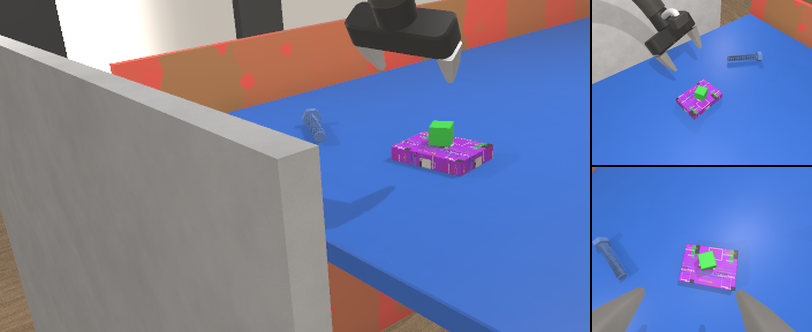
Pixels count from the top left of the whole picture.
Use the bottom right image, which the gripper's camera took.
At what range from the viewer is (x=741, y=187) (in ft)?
1.035

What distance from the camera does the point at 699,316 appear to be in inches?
8.97

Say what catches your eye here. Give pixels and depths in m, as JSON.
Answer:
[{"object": "box", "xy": [711, 275], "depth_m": 0.229}, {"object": "bolt", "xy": [610, 256], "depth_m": 0.260}, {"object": "block", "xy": [707, 260], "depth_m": 0.208}]

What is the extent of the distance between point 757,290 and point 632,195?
1.450 ft

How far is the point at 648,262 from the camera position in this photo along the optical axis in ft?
0.893

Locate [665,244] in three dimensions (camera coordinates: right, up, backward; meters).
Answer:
(-0.097, 0.013, -0.283)

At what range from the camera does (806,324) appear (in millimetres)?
209

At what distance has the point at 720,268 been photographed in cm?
23.1

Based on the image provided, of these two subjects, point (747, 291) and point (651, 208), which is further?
point (651, 208)

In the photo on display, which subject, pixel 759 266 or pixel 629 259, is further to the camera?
pixel 629 259

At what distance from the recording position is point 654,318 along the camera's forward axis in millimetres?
234

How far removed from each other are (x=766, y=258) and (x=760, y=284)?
0.197 ft

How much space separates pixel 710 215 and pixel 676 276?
0.597 feet

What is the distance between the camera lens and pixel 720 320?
0.222 m

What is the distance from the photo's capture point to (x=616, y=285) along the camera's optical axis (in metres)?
0.261

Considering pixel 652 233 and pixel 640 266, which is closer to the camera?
pixel 640 266

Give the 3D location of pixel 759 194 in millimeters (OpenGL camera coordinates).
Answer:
(161, 153, -303)

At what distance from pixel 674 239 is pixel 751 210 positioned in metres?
0.220
